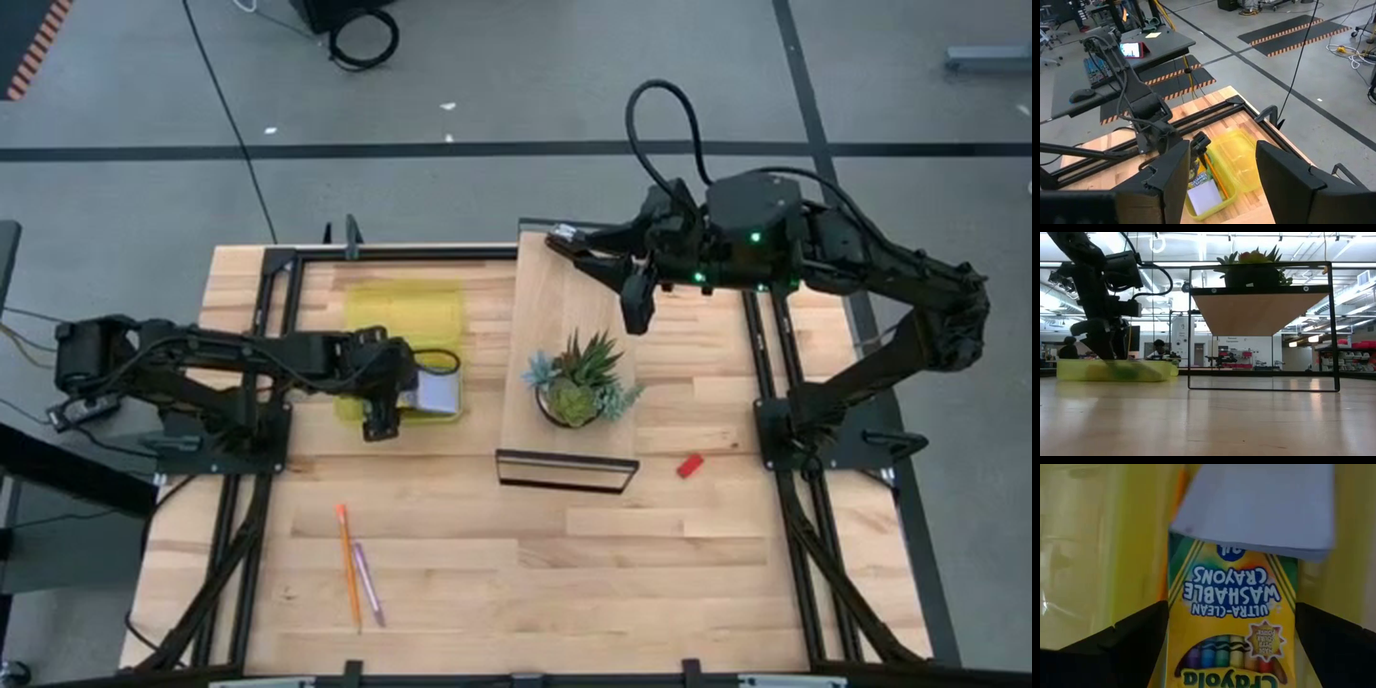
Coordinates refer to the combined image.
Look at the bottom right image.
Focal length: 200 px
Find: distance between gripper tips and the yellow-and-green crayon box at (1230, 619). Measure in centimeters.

0.6 centimeters, roughly.

